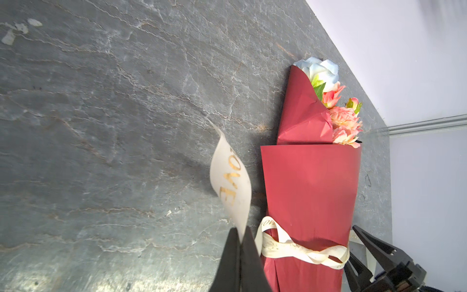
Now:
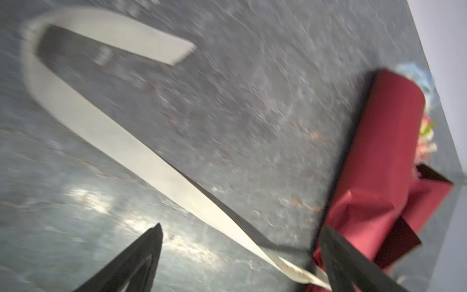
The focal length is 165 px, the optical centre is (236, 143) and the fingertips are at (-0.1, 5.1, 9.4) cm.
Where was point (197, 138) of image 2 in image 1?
[132, 163]
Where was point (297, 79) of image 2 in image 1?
[229, 79]
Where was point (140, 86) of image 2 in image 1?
[38, 123]
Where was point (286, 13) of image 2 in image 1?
[201, 20]
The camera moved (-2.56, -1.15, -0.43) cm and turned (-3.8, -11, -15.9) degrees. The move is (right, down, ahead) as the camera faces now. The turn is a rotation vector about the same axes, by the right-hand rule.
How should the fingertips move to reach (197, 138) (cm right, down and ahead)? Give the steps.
Same point in image 1: (132, 163)
Lens distortion: small
With the camera's turn undone = (132, 163) rotated by (3.8, 11, 15.9) degrees = (172, 128)
Parallax in x = 172 − 197 = -25 px
Pixels from centre = 172 − 236 = -64 px
Depth = (focal length × move right − pixels from centre × move ahead) ÷ parallax = (165 × (-2.56) − (-64) × (-0.43)) ÷ (-25) = (-422.4 − 27.52) ÷ (-25) = -449.92 ÷ (-25) = 18.0 cm
Right of the camera = (x − centre x) × depth ÷ focal length = (197 − 236) × 18.0 ÷ 165 = -4.3 cm
Down from the camera = (y − centre y) × depth ÷ focal length = (138 − 143) × 18.0 ÷ 165 = -0.5 cm
Offset = (right, down, depth) − fingertips = (-4.3, -0.5, 18.0) − (-0.1, 5.1, 9.4) = (-4.2, -5.6, 8.6) cm
Would closing now pinch that exact spot? no
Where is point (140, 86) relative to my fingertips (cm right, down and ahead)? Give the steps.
Same point in image 1: (38, 123)
Lens distortion: small
With the camera's turn undone = (38, 123) rotated by (3.8, 11, 15.9) degrees = (110, 75)
Parallax in x = 110 − 140 = -30 px
Pixels from centre = 110 − 236 = -126 px
Depth = (focal length × move right − pixels from centre × move ahead) ÷ parallax = (165 × (-2.56) − (-126) × (-0.43)) ÷ (-30) = (-422.4 − 54.18) ÷ (-30) = -476.58 ÷ (-30) = 15.9 cm
Right of the camera ≈ -9.3 cm
Down from the camera ≈ -5.2 cm
Offset = (right, down, depth) − fingertips = (-9.3, -5.2, 15.9) − (-0.1, 5.1, 9.4) = (-9.2, -10.3, 6.5) cm
Would closing now pinch that exact spot? no
